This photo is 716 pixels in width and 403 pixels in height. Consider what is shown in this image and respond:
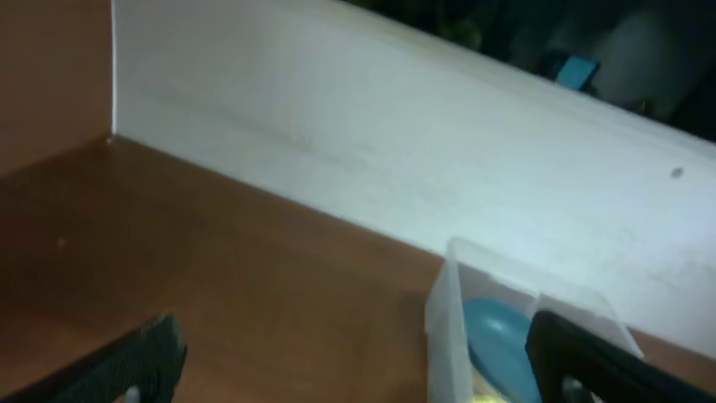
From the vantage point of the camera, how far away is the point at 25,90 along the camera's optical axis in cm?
55.3

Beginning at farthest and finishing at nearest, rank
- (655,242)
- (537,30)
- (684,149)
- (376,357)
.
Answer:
(655,242) → (684,149) → (537,30) → (376,357)

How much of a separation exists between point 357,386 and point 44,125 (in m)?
0.656

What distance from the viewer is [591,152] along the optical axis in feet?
2.120

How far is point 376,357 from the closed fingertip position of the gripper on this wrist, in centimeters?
45.7

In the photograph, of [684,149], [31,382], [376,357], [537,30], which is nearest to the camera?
[31,382]

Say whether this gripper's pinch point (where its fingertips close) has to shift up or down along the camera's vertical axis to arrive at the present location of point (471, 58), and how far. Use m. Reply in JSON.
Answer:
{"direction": "up", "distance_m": 0.275}

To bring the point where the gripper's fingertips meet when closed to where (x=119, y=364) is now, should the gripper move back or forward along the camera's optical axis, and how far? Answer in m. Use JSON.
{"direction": "back", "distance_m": 0.025}

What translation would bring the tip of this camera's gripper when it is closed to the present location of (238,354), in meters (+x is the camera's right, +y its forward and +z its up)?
(-0.148, 0.352, -0.154)

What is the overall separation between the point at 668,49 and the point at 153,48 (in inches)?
34.70

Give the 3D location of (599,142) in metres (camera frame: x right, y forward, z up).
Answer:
(0.424, 0.636, 0.105)

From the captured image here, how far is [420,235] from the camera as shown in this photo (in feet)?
2.554

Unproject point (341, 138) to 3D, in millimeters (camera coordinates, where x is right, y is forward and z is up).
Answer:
(-34, 707, 125)

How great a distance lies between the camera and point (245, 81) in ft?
2.245

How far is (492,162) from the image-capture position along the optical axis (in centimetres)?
68.4

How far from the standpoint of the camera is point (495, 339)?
580mm

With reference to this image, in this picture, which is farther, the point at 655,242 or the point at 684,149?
the point at 655,242

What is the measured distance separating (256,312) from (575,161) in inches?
23.76

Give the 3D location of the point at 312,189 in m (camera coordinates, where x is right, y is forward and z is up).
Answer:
(-0.098, 0.766, 0.027)

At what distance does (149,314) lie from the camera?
0.452 metres

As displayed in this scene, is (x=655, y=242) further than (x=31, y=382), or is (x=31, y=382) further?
(x=655, y=242)

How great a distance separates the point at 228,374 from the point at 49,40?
0.581 meters

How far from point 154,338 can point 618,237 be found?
83.8 centimetres

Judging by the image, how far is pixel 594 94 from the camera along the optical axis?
23.84 inches

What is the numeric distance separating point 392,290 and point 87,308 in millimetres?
439

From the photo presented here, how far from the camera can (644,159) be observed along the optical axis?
0.636 metres
